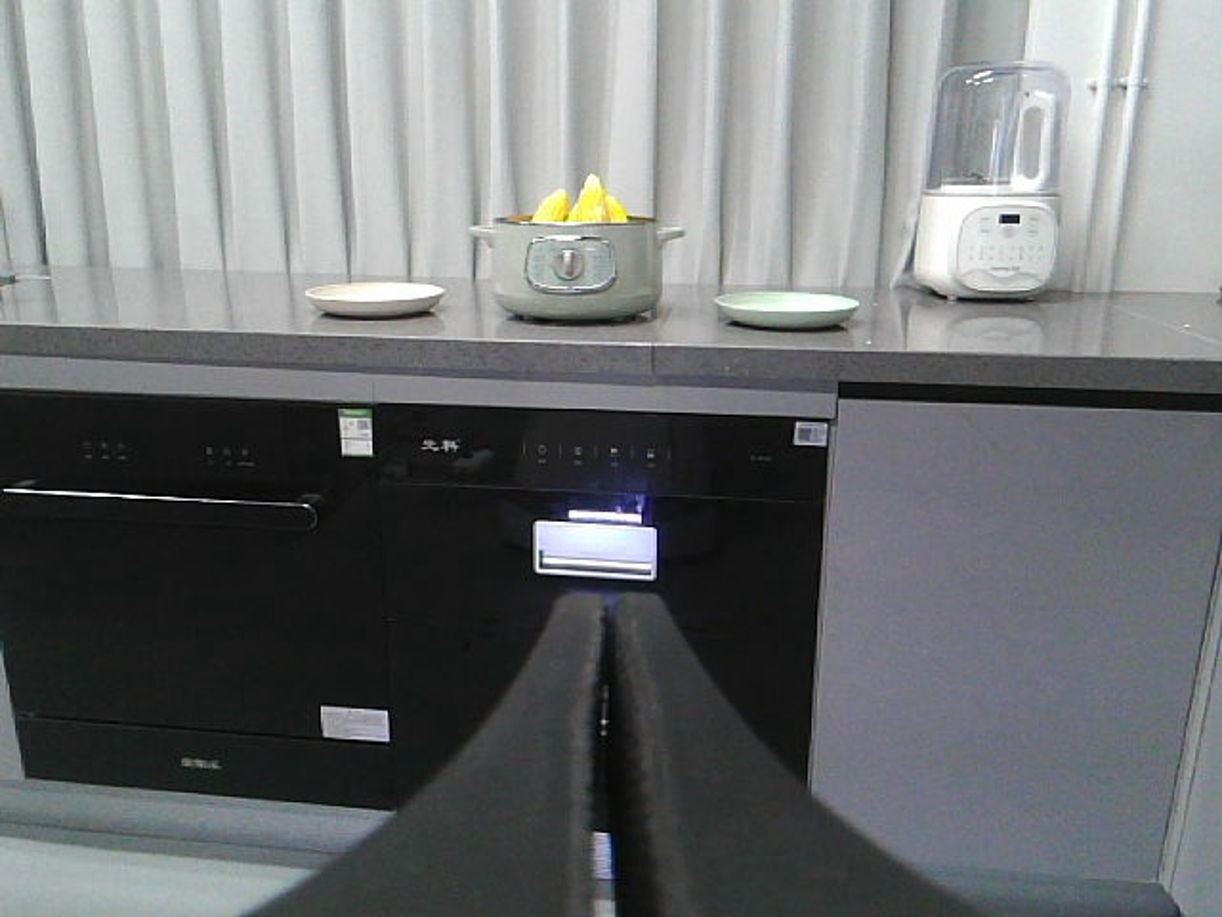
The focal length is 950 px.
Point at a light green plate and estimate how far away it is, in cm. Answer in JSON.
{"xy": [787, 308], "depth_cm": 135.6}
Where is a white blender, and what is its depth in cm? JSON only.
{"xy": [991, 182], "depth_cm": 152.0}
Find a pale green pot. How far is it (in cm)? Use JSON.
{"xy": [575, 268], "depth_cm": 123.4}
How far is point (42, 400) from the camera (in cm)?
129.0
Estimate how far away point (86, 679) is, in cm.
140.6
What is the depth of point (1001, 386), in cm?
112.5
